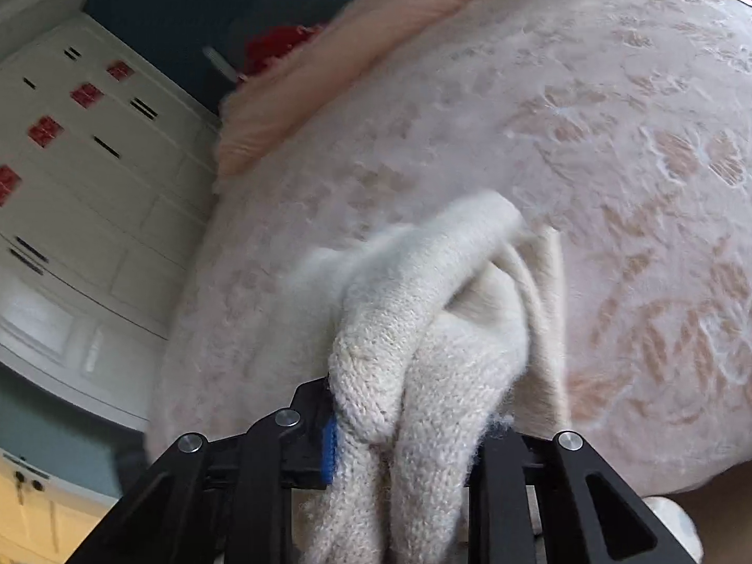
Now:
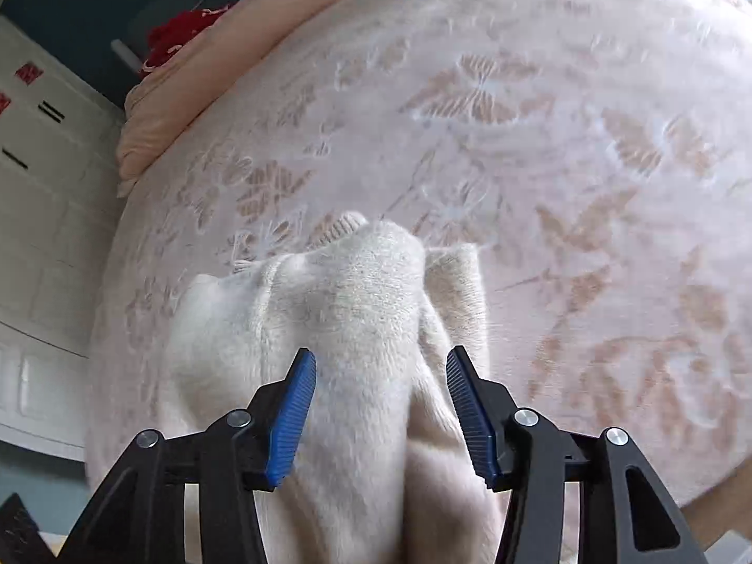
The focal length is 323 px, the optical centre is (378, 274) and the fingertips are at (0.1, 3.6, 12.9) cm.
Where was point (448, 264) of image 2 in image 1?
[536, 242]
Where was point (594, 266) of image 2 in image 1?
[643, 248]
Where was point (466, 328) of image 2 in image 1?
[550, 286]
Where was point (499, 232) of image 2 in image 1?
[573, 223]
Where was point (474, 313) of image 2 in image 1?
[555, 276]
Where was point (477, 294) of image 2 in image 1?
[557, 264]
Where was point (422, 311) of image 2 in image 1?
[516, 269]
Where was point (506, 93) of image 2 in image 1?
[580, 117]
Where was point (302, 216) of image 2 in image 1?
[415, 211]
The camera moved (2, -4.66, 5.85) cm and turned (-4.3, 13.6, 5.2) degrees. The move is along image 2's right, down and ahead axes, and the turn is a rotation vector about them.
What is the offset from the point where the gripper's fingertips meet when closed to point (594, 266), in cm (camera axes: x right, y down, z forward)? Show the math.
Match in image 1: (643, 248)
Lens distortion: too large to triangulate
Depth ≈ 16.4 cm
Right of the camera ≈ 13.1 cm
Down from the camera ≈ -0.5 cm
Offset = (right, down, depth) - fingertips = (13.1, -0.5, 16.4) - (0.1, 3.6, 12.9) = (13.0, -4.1, 3.5) cm
Would the fingertips close on that exact spot? no
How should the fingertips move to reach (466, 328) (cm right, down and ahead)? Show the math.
Match in image 1: (550, 286)
Lens distortion: large, but it mostly cancels out here
Without the rotation = (550, 286) rotated by (4.3, -13.6, -5.2) degrees = (461, 251)
Disparity in y = 251 - 328 = -77 px
Pixels from centre = 251 - 274 = -23 px
Depth = (focal length * move down - pixels from centre * move ahead) / disparity = (323 * (-4.66) - (-23) * 5.85) / (-77) = (-1505.18 - (-134.55)) / (-77) = -1370.63 / (-77) = 17.8 cm
Right of the camera ≈ 5.1 cm
Down from the camera ≈ 3.1 cm
Offset = (right, down, depth) - fingertips = (5.1, 3.1, 17.8) - (0.1, 3.6, 12.9) = (5.0, -0.5, 4.9) cm
Would the fingertips close on that exact spot? no
